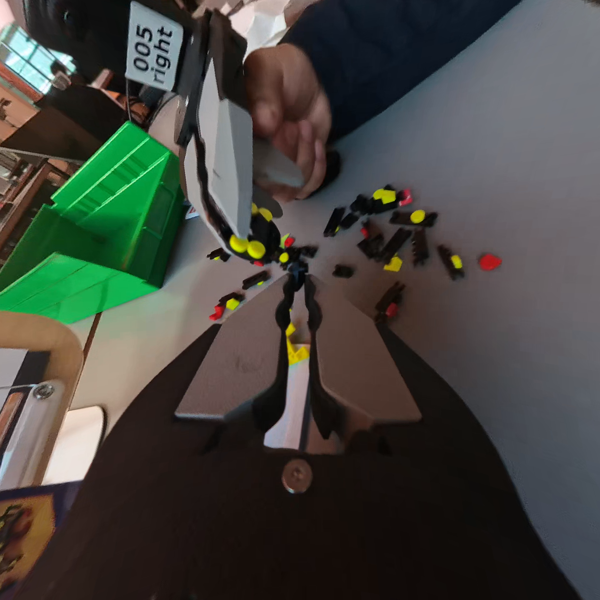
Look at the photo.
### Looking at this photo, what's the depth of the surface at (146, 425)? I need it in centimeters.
Approx. 6.2 cm

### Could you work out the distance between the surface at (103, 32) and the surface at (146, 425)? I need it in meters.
Approx. 0.214 m

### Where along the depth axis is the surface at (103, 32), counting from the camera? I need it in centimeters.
Approx. 14.4 cm

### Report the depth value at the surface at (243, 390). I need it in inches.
Approx. 2.8 in

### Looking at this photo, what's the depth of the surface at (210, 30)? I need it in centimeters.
Approx. 13.8 cm

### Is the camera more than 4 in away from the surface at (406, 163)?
Yep

